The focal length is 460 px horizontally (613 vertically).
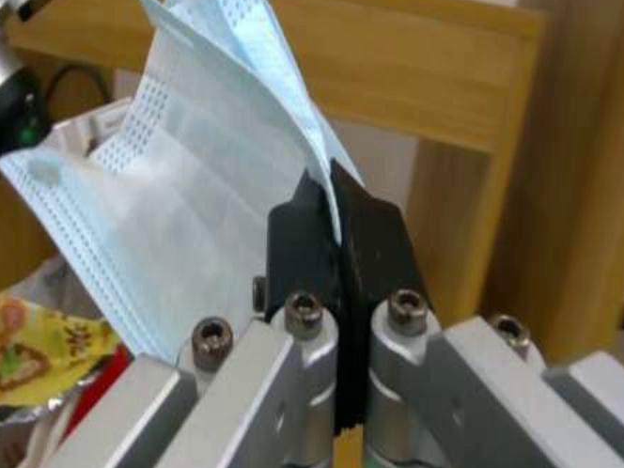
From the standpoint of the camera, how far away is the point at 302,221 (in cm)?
12.2

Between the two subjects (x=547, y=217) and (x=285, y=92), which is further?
(x=547, y=217)

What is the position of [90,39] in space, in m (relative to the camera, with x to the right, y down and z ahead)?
(-0.190, -0.125, 0.372)

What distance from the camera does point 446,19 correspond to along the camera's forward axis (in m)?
0.352

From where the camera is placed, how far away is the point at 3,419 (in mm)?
264

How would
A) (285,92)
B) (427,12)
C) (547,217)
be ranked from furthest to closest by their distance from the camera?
(547,217) → (427,12) → (285,92)

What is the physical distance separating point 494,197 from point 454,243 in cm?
6.8

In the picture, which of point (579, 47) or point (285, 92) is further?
point (579, 47)

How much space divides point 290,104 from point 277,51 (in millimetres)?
16

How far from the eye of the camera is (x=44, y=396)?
275 mm

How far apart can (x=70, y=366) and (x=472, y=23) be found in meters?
0.343

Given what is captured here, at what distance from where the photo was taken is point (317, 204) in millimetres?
129

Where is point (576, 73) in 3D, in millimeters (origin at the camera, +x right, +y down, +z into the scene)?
(246, -112, 431)

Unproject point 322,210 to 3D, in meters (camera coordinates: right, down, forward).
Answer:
(0.003, -0.005, 0.128)

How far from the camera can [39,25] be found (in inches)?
14.62

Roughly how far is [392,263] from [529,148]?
468 mm

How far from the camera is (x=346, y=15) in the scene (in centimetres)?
35.1

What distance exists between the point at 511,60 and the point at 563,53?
129mm

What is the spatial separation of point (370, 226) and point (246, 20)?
0.213ft

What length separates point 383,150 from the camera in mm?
1048

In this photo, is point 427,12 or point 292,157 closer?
point 292,157

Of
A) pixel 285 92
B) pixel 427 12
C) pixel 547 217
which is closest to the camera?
pixel 285 92

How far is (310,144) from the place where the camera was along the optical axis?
5.17 inches
